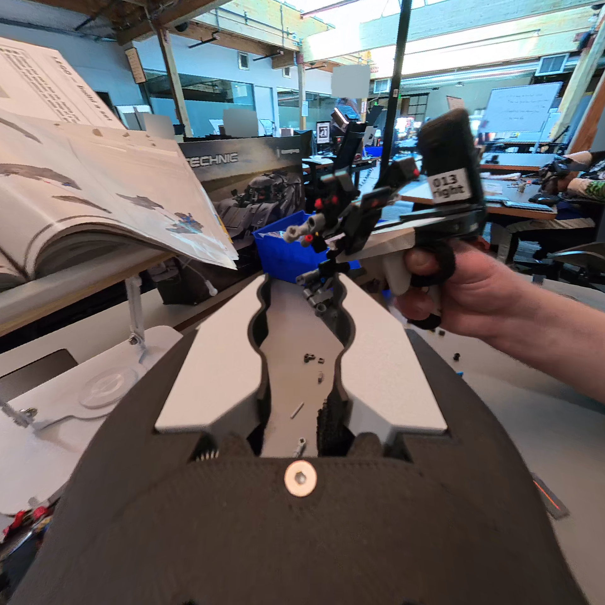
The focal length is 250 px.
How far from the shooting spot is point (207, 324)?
9.6 cm

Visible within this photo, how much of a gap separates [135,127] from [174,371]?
1400mm

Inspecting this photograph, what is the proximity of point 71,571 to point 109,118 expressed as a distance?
0.470 m

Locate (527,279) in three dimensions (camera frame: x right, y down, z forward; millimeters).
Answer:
(483, -50, 546)

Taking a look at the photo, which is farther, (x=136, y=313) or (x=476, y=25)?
(x=476, y=25)

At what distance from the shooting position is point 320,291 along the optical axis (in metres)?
0.206

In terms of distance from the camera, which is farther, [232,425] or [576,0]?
[576,0]

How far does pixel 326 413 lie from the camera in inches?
11.39

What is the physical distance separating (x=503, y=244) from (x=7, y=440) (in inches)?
85.57

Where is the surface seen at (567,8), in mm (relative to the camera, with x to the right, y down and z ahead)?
(4182, -4655, 4012)

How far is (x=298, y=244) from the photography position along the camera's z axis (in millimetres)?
480

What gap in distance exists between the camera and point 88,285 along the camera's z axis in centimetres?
23.5

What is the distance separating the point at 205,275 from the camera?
0.490 meters

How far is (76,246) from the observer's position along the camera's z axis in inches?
8.07

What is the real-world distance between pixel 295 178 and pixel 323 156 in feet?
8.333

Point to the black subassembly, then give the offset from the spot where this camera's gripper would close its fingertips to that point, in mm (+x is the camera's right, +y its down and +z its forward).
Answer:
(334, 229), offset (21, -32, 14)

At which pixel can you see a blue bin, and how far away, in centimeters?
[281,252], 51.5 centimeters

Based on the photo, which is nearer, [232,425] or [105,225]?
[232,425]

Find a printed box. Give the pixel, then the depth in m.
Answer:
(245, 183), 0.511 m

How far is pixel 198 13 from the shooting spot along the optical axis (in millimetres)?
4370

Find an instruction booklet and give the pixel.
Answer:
(98, 203)
